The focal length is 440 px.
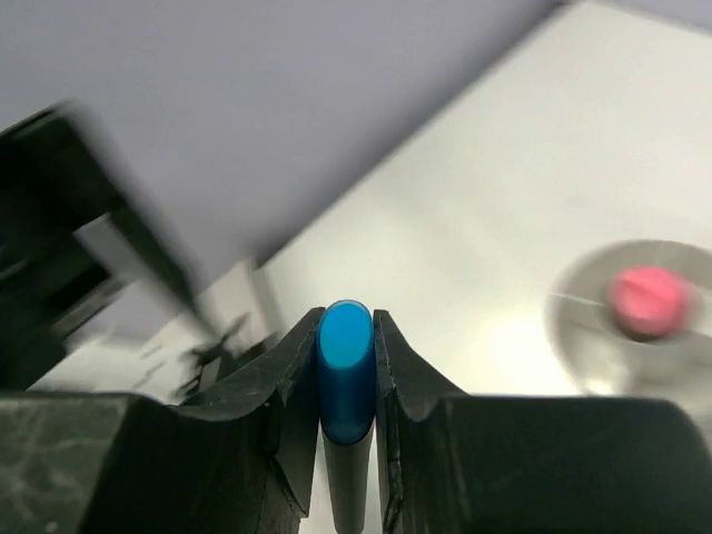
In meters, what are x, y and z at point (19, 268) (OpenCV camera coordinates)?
(-0.161, 0.002, 0.200)

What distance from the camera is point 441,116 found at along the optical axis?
0.72m

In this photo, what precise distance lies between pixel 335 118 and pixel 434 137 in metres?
0.17

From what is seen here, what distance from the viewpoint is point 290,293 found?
2.328 ft

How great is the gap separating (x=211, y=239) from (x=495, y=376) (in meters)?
0.54

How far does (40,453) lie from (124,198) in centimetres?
20.2

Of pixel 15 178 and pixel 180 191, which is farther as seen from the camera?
pixel 180 191

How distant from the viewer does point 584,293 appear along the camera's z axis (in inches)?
15.82

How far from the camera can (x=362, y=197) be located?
72.9 centimetres

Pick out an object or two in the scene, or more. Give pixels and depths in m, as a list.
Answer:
- blue cap (346, 346): 0.108 m

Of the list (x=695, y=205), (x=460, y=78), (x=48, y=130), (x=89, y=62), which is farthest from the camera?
(x=460, y=78)

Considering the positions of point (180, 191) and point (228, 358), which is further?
point (180, 191)

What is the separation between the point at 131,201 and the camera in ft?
0.69

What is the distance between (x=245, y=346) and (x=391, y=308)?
263 millimetres

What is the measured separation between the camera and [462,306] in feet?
1.77

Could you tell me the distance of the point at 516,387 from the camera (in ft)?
1.51

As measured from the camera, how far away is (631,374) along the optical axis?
367 millimetres

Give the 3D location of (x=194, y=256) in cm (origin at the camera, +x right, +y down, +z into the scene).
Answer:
(-30.6, -1.3, 77.8)
